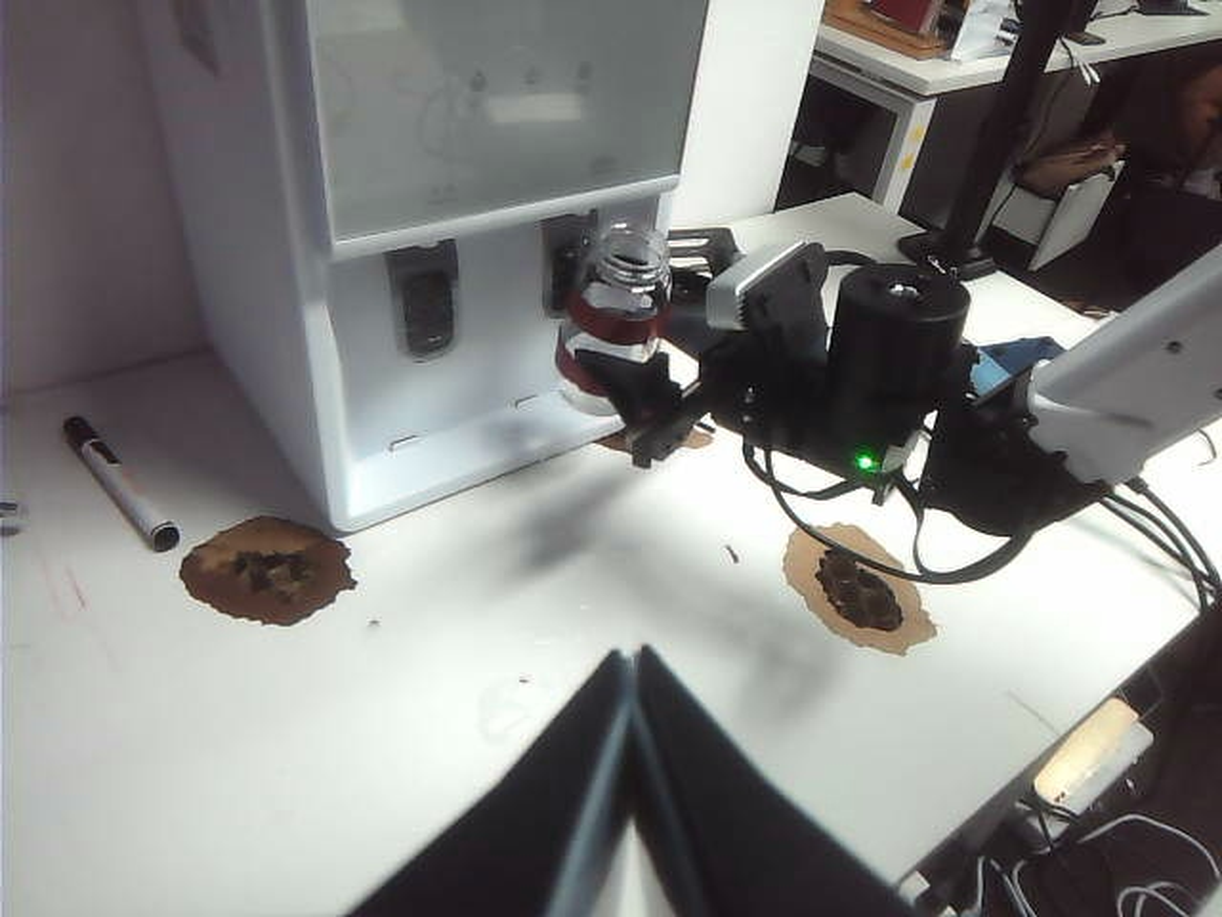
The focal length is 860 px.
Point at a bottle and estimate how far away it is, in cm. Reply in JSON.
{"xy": [617, 304], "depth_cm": 50.5}
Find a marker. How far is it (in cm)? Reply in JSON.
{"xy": [104, 463], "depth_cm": 59.9}
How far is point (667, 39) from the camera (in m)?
0.470
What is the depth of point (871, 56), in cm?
156.1
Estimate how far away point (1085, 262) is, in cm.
256.1
